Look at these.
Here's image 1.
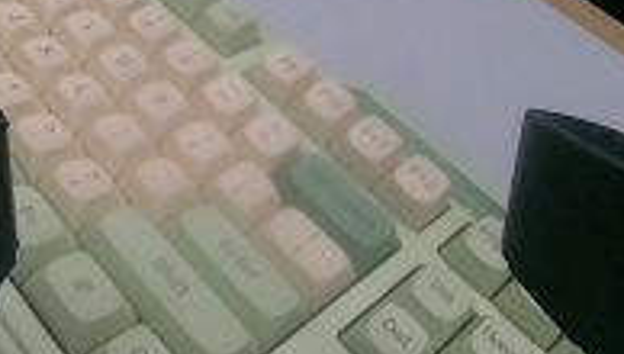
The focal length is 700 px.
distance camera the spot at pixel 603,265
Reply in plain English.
Looking through the camera, the spot at pixel 603,265 is about 8.8 centimetres away.

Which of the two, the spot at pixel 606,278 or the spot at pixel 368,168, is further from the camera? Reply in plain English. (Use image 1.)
Of the pair the spot at pixel 606,278 and the spot at pixel 368,168, the one farther out is the spot at pixel 368,168.

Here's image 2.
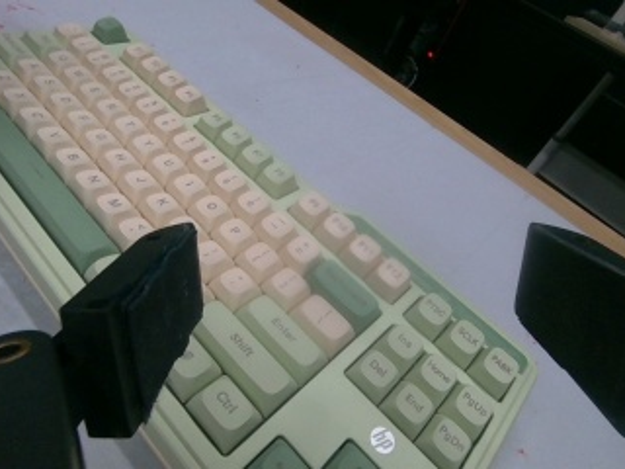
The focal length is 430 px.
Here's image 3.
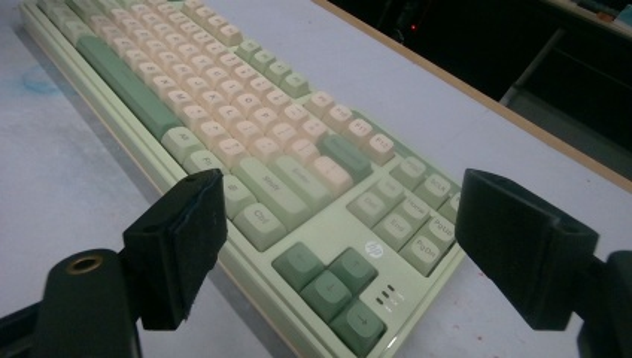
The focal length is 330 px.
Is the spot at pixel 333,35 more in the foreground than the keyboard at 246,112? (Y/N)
N

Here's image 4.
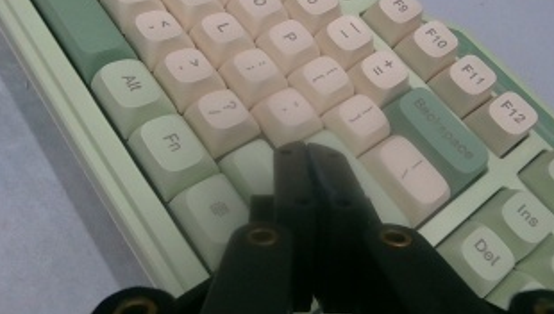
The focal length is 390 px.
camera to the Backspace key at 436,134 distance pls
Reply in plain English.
The Backspace key at 436,134 lies at roughly 12.5 centimetres from the camera.

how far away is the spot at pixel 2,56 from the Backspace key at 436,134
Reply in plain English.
The segment joining the Backspace key at 436,134 and the spot at pixel 2,56 has a length of 15.6 centimetres.

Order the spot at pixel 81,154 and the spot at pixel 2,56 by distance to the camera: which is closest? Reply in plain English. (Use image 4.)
Between the spot at pixel 81,154 and the spot at pixel 2,56, the one more in the foreground is the spot at pixel 81,154.

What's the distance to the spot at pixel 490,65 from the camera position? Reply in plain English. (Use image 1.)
As far as I can tell, the spot at pixel 490,65 is 36.1 centimetres from the camera.

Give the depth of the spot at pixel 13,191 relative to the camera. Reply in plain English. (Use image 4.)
The depth at the spot at pixel 13,191 is 11.9 centimetres.

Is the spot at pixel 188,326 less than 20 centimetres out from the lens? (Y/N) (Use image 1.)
Y

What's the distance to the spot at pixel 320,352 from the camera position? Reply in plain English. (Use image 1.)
The estimated depth of the spot at pixel 320,352 from the camera is 17.5 centimetres.

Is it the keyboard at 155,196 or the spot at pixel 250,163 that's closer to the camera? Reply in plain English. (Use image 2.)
In the depth comparison of the keyboard at 155,196 and the spot at pixel 250,163, the closer one is the keyboard at 155,196.

